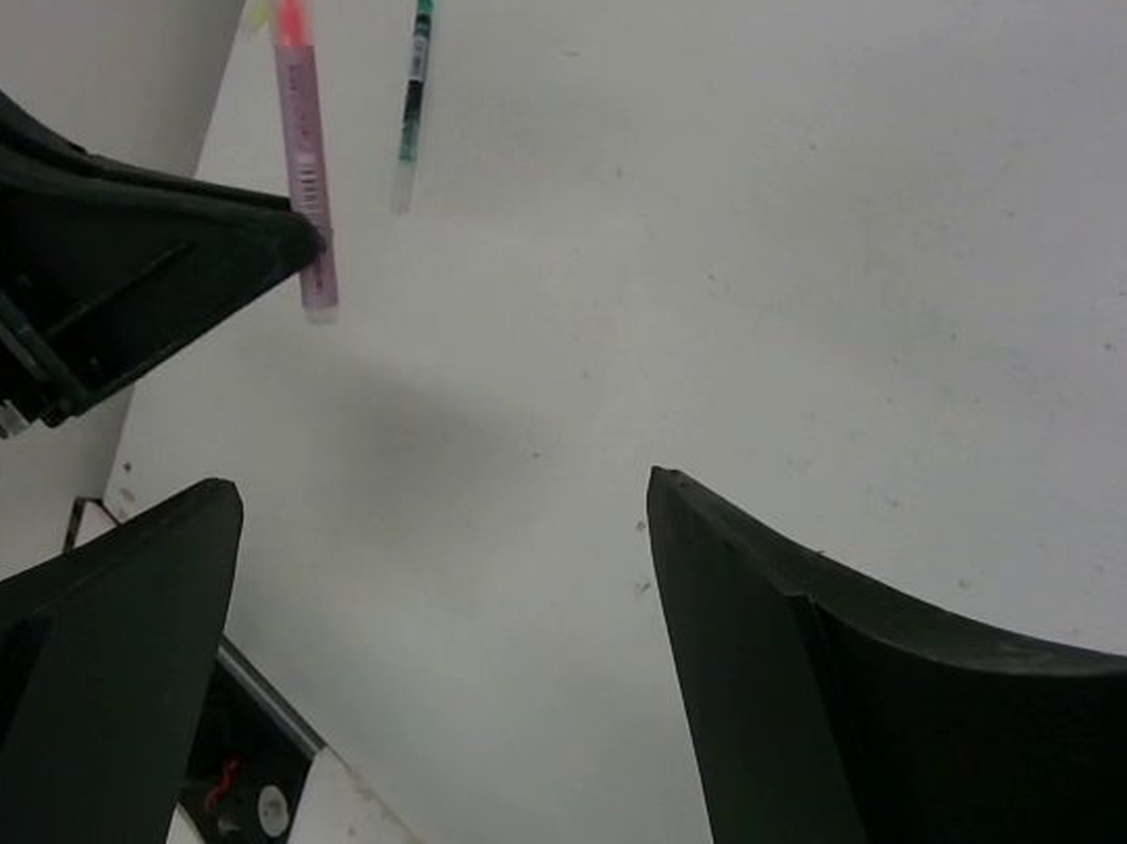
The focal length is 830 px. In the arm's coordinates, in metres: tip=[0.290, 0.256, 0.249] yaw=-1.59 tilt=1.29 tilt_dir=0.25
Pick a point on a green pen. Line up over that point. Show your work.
Green pen: pixel (410, 134)
Where the gripper would land: (865, 562)
Gap right in the picture ≈ -0.227 m
Gap up in the picture ≈ 0.283 m
Picture right, in the arm's axes = (cos(yaw), sin(yaw)) = (cos(-1.59), sin(-1.59)) = (-0.019, -1.000)
Picture up, in the arm's axes = (-sin(yaw), cos(yaw)) = (1.000, -0.019)
Move = gap right * picture right + gap up * picture up = -0.227 * (-0.019, -1.000) + 0.283 * (1.000, -0.019) = (0.287, 0.222) m
New position = tip + move = (0.290, 0.256) + (0.287, 0.222) = (0.577, 0.478) m
Length of the move = sqrt(0.287^2 + 0.222^2) = 0.363 m
Already lined up (within 0.02 m)? 0.363 >= 0.02, so no
